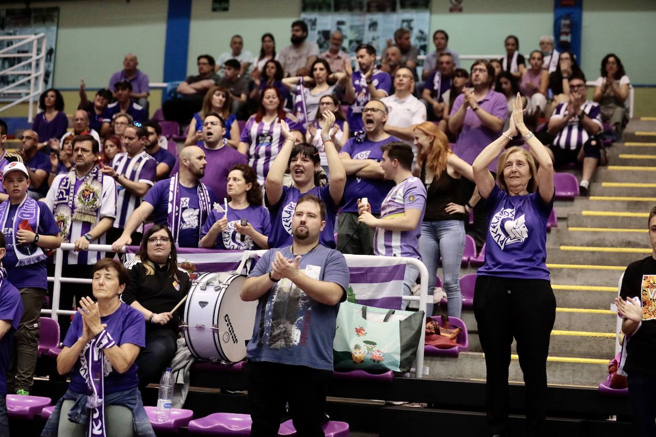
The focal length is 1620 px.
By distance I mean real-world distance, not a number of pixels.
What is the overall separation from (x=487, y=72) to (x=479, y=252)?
208 centimetres

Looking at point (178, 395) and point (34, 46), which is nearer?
point (178, 395)

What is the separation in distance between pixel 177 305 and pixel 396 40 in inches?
472

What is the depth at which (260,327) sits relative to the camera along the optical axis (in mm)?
8437

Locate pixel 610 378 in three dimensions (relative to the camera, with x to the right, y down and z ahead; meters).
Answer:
(1.65, 0.93, 9.42)

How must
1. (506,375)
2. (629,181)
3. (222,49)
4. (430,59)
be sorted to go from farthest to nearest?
(222,49)
(430,59)
(629,181)
(506,375)

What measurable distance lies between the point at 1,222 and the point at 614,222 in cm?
612

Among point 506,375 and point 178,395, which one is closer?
point 506,375

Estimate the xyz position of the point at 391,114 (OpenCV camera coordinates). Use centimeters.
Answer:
(63, -104, 1614)

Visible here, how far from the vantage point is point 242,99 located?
64.8ft

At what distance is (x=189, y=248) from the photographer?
38.5 feet

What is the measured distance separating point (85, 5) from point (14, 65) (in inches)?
66.6

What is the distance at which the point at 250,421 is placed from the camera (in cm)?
955

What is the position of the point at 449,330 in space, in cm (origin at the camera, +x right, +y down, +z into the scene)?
(84, 77, 1115)

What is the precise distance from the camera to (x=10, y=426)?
34.0ft

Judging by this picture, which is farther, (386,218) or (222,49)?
(222,49)

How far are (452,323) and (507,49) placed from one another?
10.9 m

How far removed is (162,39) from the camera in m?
28.7

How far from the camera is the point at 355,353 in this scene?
33.4 feet

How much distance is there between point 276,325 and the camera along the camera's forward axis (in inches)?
328

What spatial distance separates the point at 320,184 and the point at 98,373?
3.24 meters

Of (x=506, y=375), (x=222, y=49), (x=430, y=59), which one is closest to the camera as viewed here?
(x=506, y=375)

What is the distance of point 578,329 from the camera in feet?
39.9
